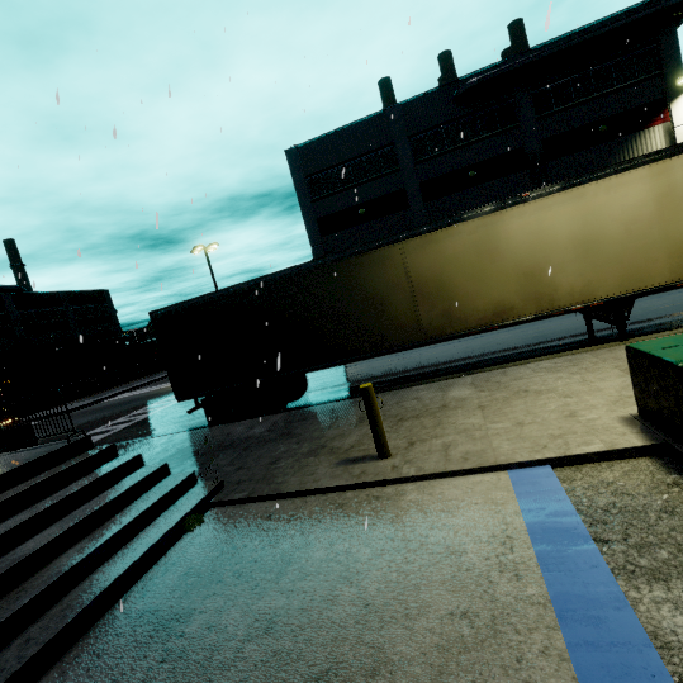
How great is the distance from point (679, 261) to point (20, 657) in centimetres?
1214

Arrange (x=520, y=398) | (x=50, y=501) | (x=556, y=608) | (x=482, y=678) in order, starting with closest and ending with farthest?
(x=482, y=678), (x=556, y=608), (x=50, y=501), (x=520, y=398)

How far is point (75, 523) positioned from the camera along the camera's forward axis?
17.2ft

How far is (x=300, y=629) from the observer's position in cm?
343

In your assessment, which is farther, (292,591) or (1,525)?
(1,525)

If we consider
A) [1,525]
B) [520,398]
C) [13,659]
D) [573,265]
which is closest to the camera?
[13,659]

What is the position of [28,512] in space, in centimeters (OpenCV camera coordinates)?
(-434, 238, 541)

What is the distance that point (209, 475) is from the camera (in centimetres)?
766

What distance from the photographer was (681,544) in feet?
11.2

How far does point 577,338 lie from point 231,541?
11.0 meters

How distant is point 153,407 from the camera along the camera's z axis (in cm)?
2226

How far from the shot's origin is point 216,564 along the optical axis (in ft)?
15.6

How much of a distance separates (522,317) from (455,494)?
5.92 m

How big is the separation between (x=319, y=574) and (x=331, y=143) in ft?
103

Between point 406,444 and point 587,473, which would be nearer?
point 587,473

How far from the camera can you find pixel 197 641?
3.57 m

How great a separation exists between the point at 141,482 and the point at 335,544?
371 centimetres

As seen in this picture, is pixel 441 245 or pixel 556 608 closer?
pixel 556 608

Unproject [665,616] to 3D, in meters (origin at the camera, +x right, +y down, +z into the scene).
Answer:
(2.22, 1.89, 2.82)

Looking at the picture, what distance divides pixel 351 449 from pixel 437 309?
4.48 metres

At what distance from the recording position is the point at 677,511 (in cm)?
381

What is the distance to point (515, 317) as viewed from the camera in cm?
963

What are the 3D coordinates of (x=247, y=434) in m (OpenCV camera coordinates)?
(-2.36, 2.33, 10.03)
